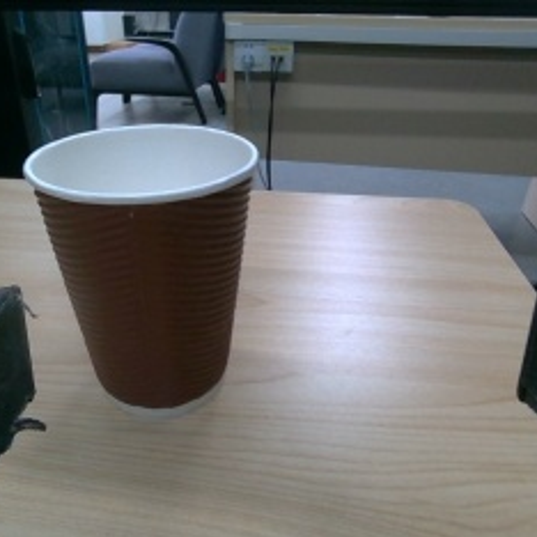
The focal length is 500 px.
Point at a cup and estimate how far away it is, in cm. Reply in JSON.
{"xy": [164, 253], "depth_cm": 16.7}
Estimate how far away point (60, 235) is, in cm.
17.4
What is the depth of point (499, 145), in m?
1.469
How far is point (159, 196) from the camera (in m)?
0.155
